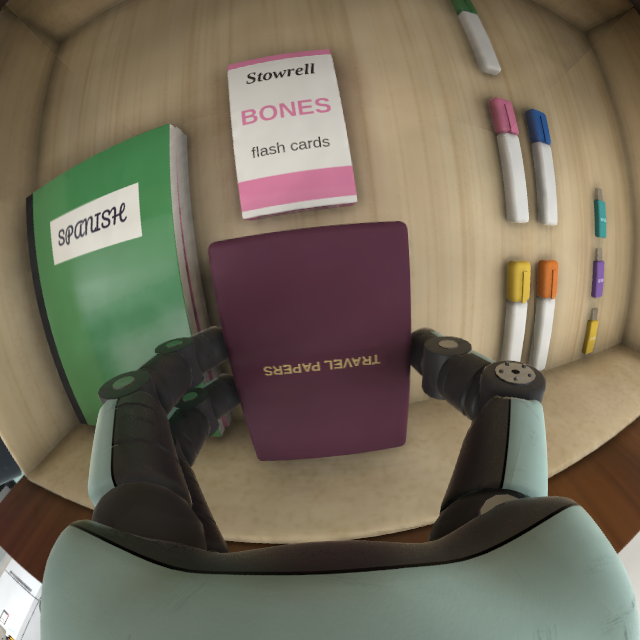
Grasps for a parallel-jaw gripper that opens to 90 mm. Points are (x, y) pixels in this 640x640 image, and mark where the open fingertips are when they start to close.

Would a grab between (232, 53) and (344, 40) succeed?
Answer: No

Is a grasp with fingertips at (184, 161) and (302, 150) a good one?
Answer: No

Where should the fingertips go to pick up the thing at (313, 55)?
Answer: [[228, 142], [351, 123]]

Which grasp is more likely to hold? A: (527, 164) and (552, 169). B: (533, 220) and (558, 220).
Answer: A

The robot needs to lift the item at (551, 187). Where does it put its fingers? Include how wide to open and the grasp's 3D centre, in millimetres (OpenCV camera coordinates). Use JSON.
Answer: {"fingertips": [[519, 144], [555, 155]], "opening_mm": 54, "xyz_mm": [204, -159, 161]}

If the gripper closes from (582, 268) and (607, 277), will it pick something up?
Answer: Yes

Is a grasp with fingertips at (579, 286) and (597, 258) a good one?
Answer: No

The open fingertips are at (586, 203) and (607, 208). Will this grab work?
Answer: Yes

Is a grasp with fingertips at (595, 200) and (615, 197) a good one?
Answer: No

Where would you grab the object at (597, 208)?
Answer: [[585, 204], [609, 224]]

